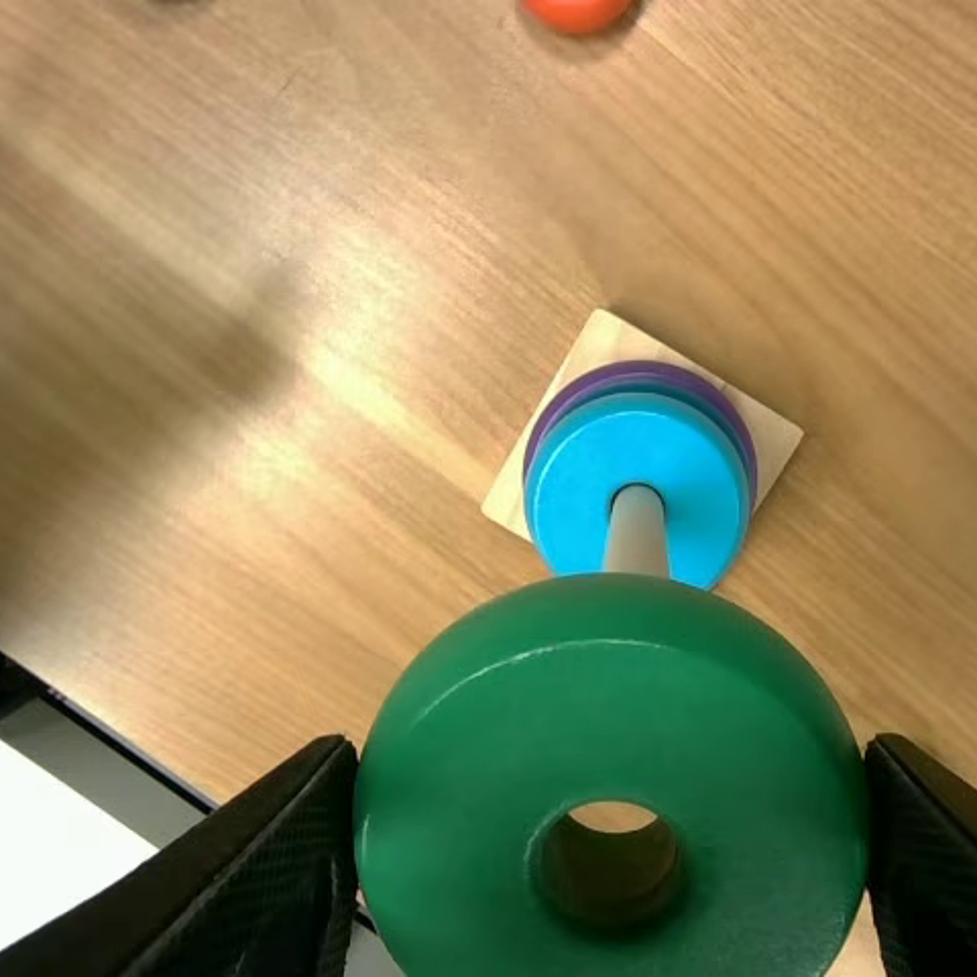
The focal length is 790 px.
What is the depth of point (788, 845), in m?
0.08
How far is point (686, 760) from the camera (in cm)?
7.8
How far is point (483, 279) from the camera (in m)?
0.28
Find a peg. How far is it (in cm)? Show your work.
Position in the image: (636, 534)
Edges: (610, 527), (667, 532)
Span in pixels = sqrt((667 - 610)^2 + (532 - 527)^2) = 57 px
Actual span: about 1.3 cm
Distance from the camera = focal length * actual span / span in pixels = 790 * 1.3 / 57 = 18.0 cm
